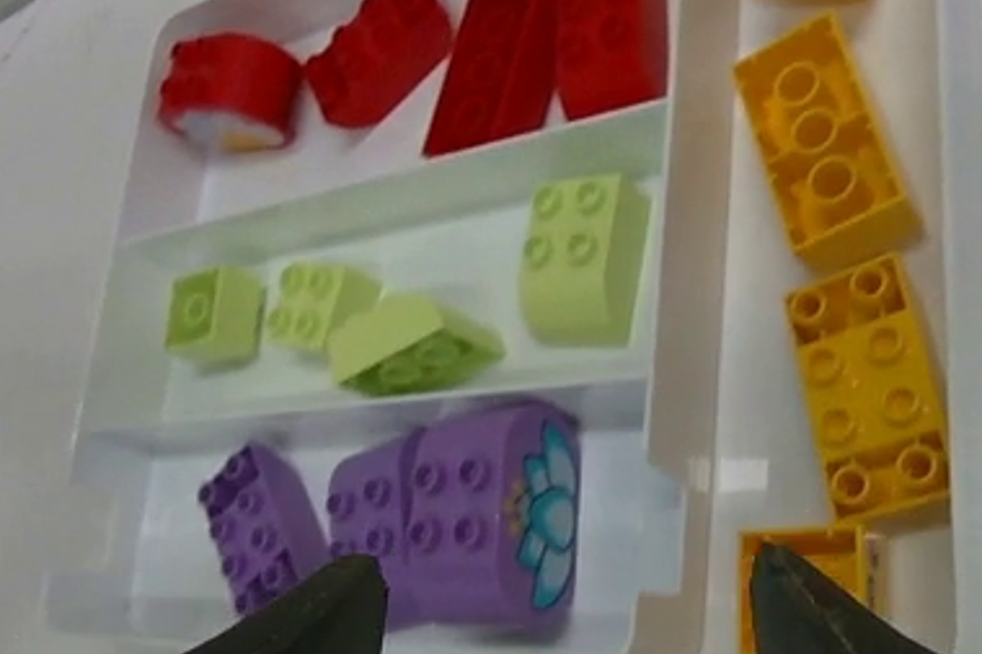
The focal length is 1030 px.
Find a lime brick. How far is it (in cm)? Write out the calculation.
Location: (587, 226)
Opposite edges: (568, 343), (595, 178)
Span in pixels = sqrt((595 - 568)^2 + (343 - 178)^2) = 167 px
True span ≈ 5.0 cm
Distance from the camera = focal length * true span / span in pixels = 1030 * 5.0 / 167 = 30.8 cm
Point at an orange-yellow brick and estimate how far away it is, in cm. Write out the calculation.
Location: (835, 179)
Opposite edges: (767, 170), (879, 123)
Span in pixels = sqrt((879 - 767)^2 + (170 - 123)^2) = 121 px
True span ≈ 3.1 cm
Distance from the camera = focal length * true span / span in pixels = 1030 * 3.1 / 121 = 26.4 cm
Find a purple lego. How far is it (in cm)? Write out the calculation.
Location: (267, 533)
Opposite edges: (216, 541), (307, 504)
Span in pixels = sqrt((307 - 216)^2 + (541 - 504)^2) = 98 px
True span ≈ 3.4 cm
Distance from the camera = focal length * true span / span in pixels = 1030 * 3.4 / 98 = 35.7 cm
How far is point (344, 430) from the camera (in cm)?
34.8
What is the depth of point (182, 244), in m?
0.411
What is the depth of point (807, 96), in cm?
27.9
